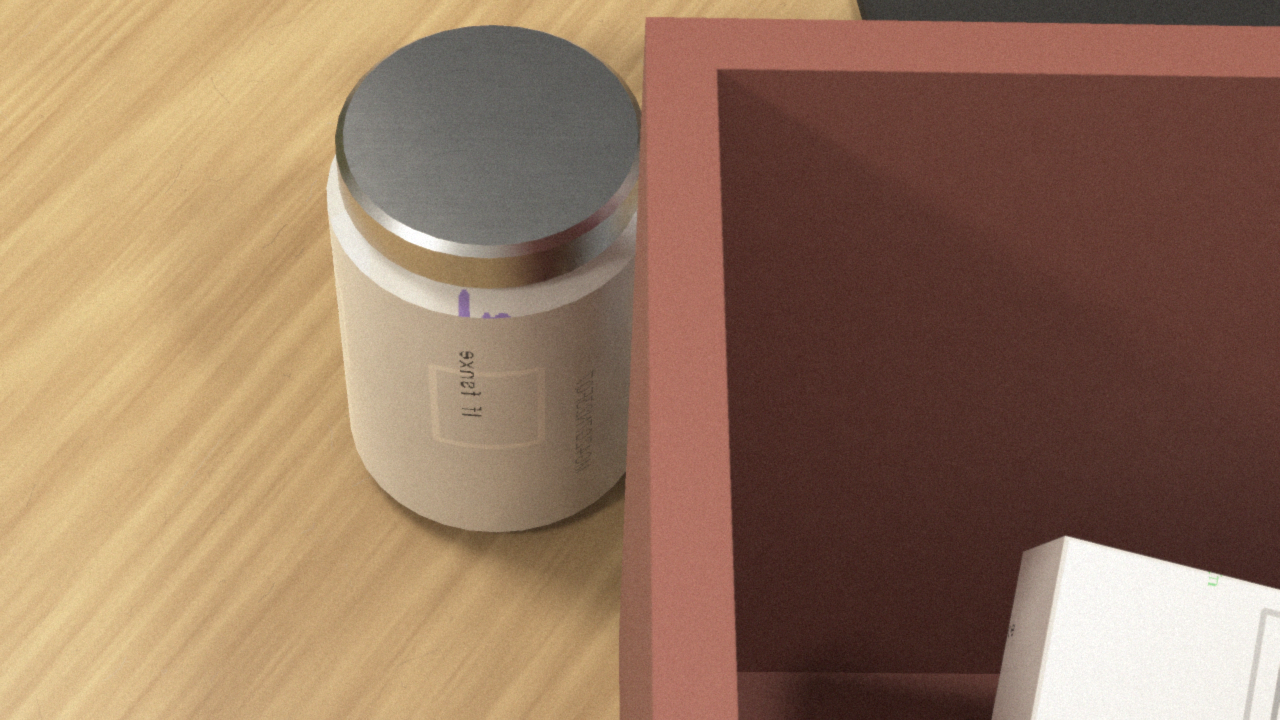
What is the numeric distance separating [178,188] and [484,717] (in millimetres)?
193

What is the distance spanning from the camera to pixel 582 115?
598 millimetres

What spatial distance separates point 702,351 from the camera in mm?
427

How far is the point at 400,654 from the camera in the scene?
64.3cm

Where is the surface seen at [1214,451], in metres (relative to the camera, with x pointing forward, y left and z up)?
(0.563, -0.126, -0.020)

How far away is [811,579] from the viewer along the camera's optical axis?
23.81 inches

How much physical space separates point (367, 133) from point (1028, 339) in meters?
0.163

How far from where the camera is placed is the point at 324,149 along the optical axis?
0.742m

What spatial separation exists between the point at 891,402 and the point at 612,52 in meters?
0.250

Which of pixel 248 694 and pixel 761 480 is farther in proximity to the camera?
pixel 248 694

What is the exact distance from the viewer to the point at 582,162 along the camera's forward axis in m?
0.589

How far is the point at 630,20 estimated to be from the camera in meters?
0.777

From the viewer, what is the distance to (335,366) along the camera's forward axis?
696 millimetres

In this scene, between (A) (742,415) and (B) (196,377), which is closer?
(A) (742,415)

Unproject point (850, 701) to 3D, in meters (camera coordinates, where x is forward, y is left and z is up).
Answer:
(0.635, -0.052, -0.084)

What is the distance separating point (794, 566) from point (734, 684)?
0.212 m

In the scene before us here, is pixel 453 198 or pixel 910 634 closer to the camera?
pixel 453 198
